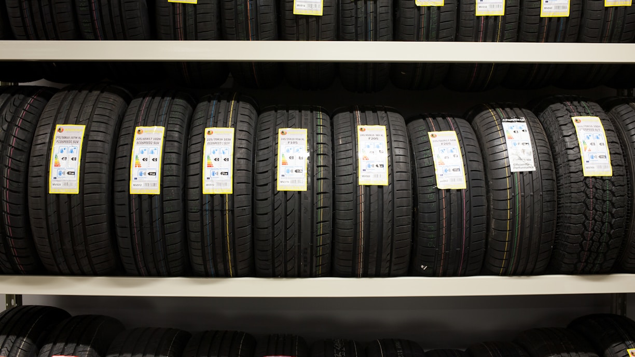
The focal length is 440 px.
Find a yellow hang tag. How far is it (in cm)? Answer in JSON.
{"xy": [147, 160], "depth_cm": 133.0}
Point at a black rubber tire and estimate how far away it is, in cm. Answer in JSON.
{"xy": [88, 209], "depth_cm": 131.8}
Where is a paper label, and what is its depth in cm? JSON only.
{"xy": [66, 159], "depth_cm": 132.6}
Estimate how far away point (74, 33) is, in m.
1.411
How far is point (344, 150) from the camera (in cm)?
137.4
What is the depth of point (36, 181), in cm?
131.6
